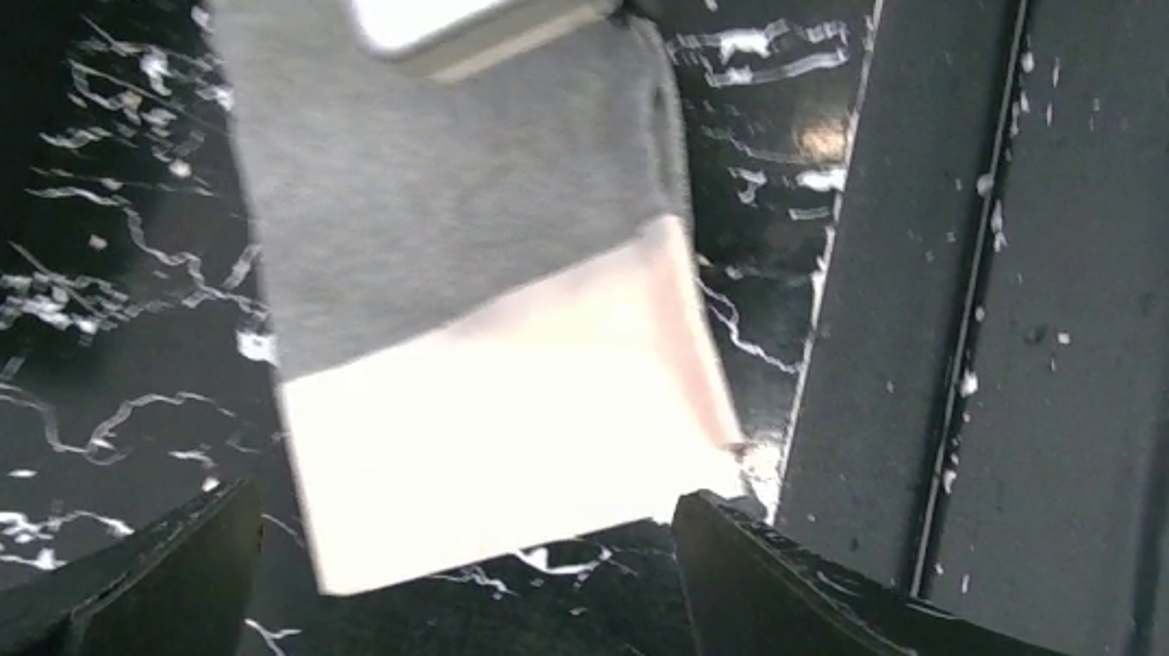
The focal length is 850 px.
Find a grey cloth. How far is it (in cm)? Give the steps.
Position in the image: (409, 200)
Edge pixels: (233, 134), (659, 46)
Size in pixels = √((659 - 233)² + (134 - 46)²) = 435 px
Physical size ≈ 17.2 cm
Depth = focal length × physical size / size in pixels = 850 × 17.2 / 435 = 33.6 cm
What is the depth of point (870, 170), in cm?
26.6
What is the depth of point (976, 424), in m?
0.235
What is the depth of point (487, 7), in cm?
12.2
